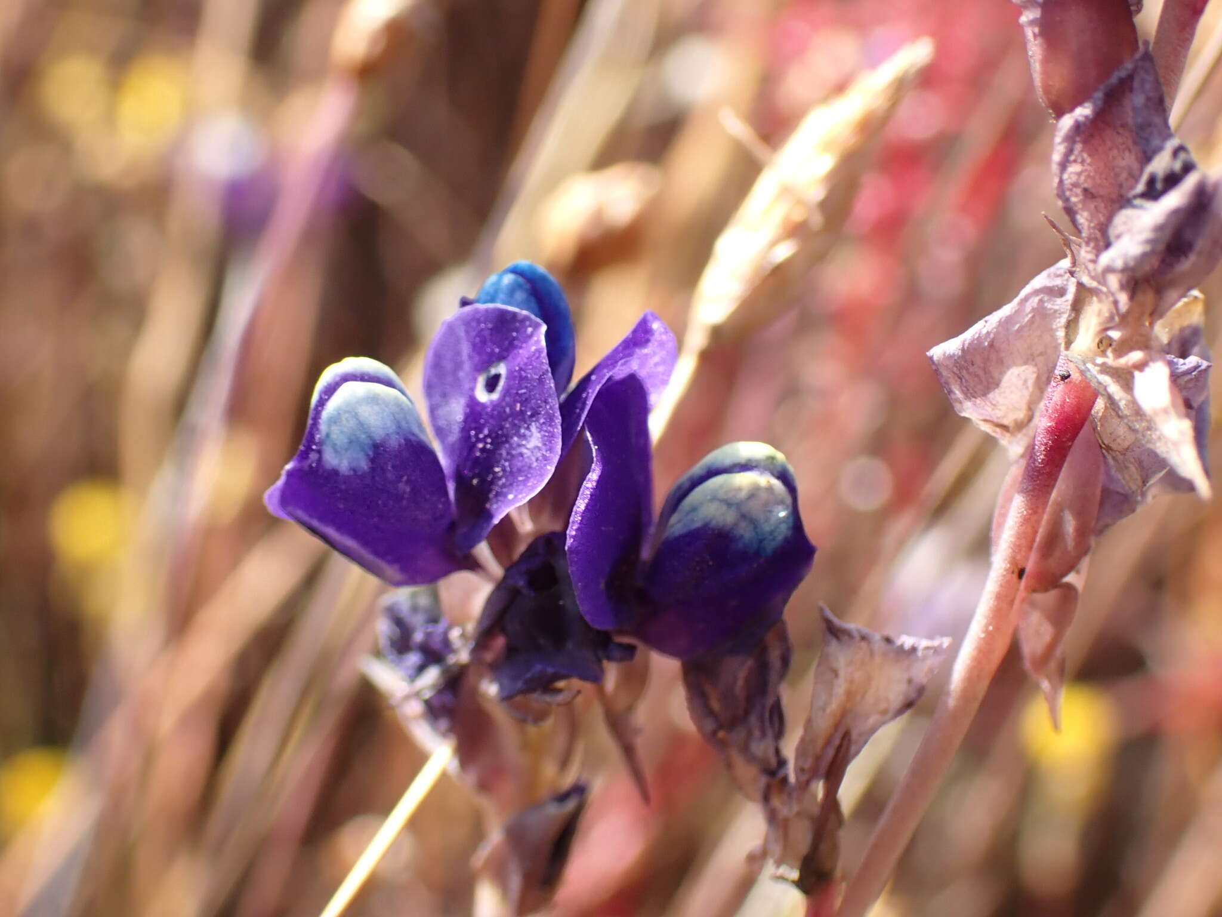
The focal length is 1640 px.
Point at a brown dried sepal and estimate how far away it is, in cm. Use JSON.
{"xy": [743, 710], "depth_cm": 6.7}
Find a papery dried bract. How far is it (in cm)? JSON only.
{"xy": [1108, 148], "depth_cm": 5.5}
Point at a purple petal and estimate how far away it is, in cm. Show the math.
Location: (614, 505)
Endpoints: (601, 627), (626, 378)
Apparent size = sqrt((626 - 601)**2 + (627 - 378)**2) = 250 px
Physical size ~ 1.0 cm
Distance = focal length * physical size / apparent size = 1640 * 1.0 / 250 = 6.6 cm
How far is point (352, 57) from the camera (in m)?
0.110
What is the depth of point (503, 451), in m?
0.067
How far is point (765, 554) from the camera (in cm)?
6.7
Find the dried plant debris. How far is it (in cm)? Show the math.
Location: (798, 202)
Endpoints: (703, 337), (923, 38)
Apparent size = sqrt((923 - 703)**2 + (337 - 38)**2) = 371 px
Physical size ~ 1.8 cm
Distance = focal length * physical size / apparent size = 1640 * 1.8 / 371 = 8.0 cm
